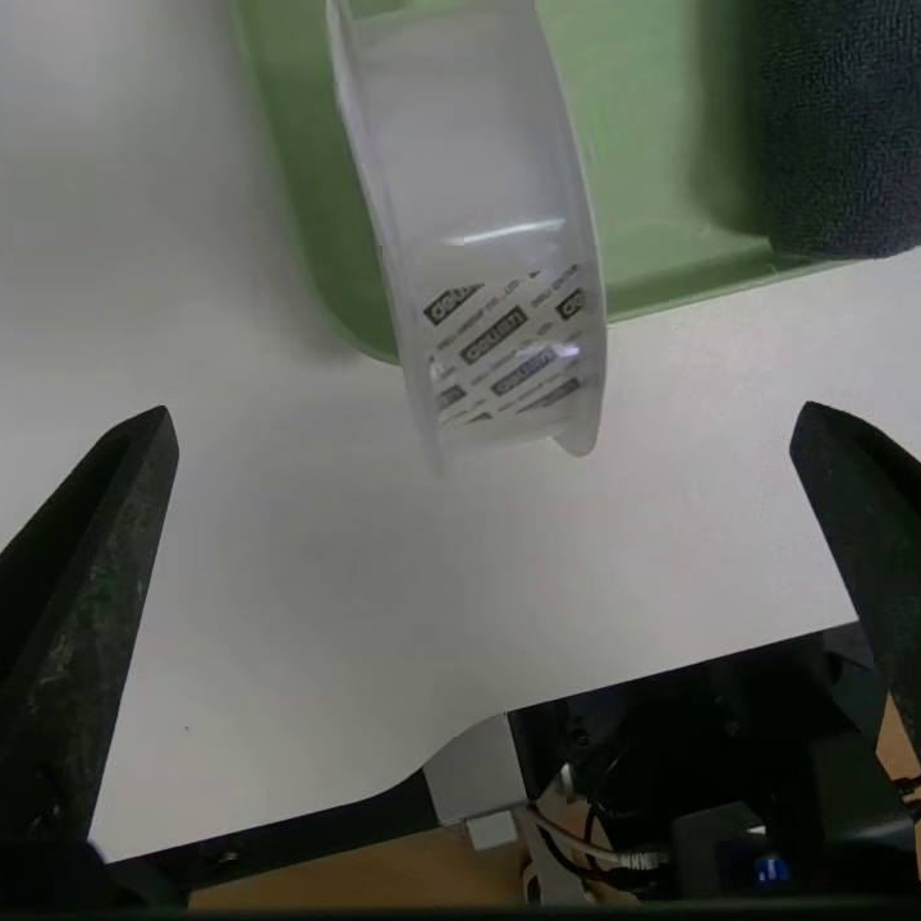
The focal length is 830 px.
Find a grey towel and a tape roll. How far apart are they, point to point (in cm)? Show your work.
Grey towel: at (880, 68), depth ≈ 18.4 cm
Tape roll: at (443, 65), depth ≈ 13.4 cm
Gap across the image ≈ 10.3 cm
Depth gap = 18.4 - 13.4 = 5.0 cm
Total distance = √(gap across the image² + depth gap²) = √(10.3² + 5.0²) = 11.4 cm
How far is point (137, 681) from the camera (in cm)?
29.0
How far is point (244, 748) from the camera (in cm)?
30.6
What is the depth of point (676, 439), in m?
0.271
